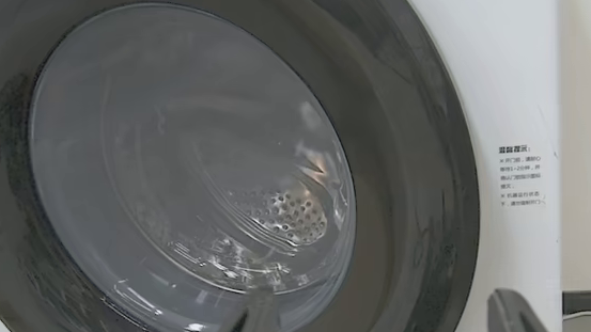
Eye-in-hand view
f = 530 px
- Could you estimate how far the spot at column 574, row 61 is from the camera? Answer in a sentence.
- The distance from the camera to the spot at column 574, row 61 is 68.6 cm.
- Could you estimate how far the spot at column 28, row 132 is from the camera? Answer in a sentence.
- The distance from the camera to the spot at column 28, row 132 is 48.3 cm.
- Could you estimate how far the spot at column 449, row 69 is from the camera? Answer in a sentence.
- The distance from the camera to the spot at column 449, row 69 is 34.1 cm.
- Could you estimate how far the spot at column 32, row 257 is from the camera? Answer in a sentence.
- The distance from the camera to the spot at column 32, row 257 is 51.3 cm.
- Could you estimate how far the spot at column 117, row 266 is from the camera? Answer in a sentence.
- The distance from the camera to the spot at column 117, row 266 is 52.2 cm.
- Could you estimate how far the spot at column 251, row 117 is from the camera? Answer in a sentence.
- The distance from the camera to the spot at column 251, row 117 is 42.6 cm.
